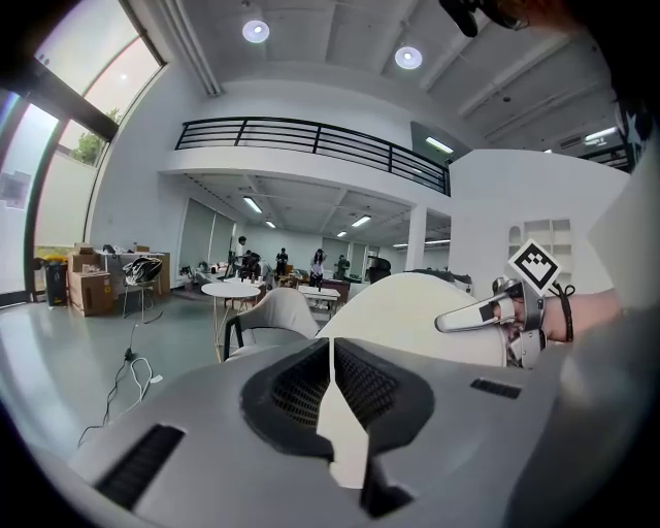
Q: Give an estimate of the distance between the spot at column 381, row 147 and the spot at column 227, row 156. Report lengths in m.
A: 2.95 meters
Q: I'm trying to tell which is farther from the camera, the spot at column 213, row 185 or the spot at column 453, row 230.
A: The spot at column 213, row 185
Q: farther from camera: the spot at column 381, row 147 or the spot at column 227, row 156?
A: The spot at column 381, row 147
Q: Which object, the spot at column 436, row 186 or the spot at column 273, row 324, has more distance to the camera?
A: The spot at column 436, row 186
